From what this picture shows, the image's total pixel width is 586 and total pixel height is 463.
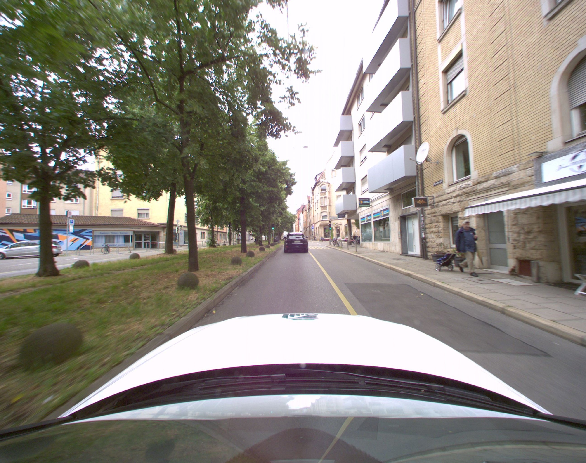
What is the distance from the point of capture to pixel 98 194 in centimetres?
3105

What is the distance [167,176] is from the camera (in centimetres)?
647

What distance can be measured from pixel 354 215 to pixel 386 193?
8560 millimetres

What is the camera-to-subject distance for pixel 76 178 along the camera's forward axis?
848 centimetres

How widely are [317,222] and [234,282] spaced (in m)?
50.9

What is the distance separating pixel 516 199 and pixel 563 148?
1815 mm

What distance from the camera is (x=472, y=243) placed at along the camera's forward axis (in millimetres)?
7062

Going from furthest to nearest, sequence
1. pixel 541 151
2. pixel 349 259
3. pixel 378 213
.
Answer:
pixel 378 213
pixel 349 259
pixel 541 151

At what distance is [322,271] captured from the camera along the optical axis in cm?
877

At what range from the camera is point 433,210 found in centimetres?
1039

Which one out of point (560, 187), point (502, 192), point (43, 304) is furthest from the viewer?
point (502, 192)

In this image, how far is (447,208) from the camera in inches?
371

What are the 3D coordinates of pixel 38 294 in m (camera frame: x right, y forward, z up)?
(-5.71, 4.85, -1.41)

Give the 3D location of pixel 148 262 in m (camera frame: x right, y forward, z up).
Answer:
(-7.14, 10.55, -1.54)

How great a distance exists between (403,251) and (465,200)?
558cm

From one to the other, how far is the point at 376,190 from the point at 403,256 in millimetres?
4805

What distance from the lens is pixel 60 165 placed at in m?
7.09

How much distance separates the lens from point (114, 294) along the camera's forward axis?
16.1 feet

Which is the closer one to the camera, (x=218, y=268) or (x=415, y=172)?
(x=218, y=268)

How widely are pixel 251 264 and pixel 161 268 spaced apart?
3.37 meters

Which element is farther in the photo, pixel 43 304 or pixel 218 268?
pixel 218 268

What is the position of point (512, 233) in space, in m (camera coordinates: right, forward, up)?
(6.54, 6.66, -0.11)

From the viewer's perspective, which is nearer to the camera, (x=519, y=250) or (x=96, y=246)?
(x=519, y=250)
